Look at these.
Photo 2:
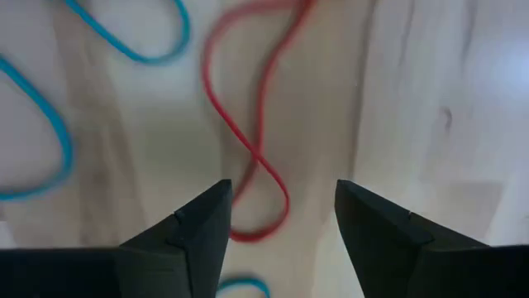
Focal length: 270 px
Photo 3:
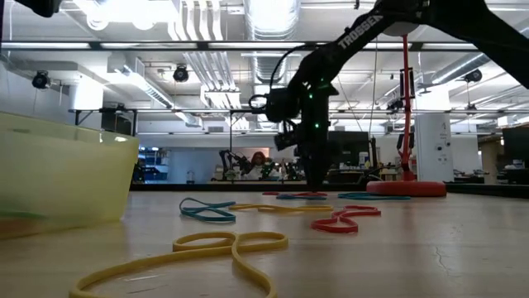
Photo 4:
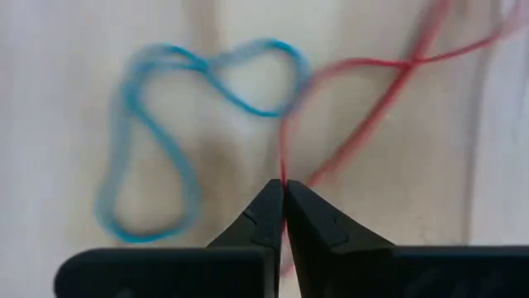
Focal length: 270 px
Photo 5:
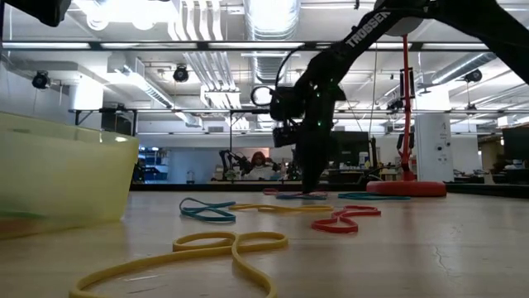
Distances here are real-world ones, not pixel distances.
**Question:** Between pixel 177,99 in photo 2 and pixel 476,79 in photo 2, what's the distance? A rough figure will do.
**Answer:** 123 millimetres.

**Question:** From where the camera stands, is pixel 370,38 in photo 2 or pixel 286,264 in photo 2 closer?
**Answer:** Pixel 370,38 in photo 2.

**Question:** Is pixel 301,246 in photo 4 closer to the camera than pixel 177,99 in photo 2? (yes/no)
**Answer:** Yes.

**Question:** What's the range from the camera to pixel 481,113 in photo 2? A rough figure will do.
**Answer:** 116 millimetres.

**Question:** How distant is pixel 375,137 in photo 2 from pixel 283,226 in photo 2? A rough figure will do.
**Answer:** 57 millimetres.

